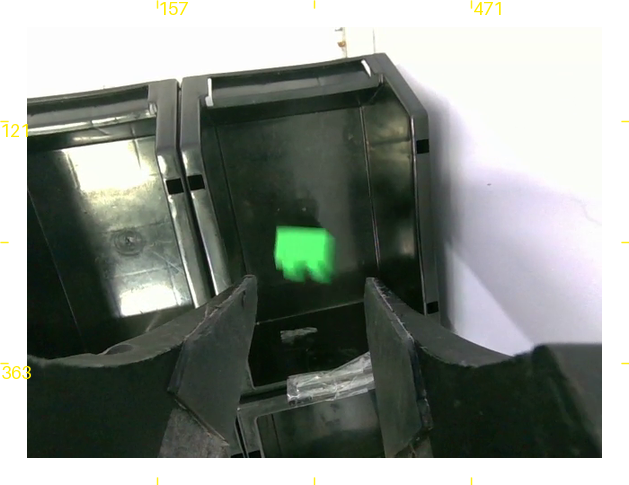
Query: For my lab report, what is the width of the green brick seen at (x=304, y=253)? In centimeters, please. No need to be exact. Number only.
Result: 4
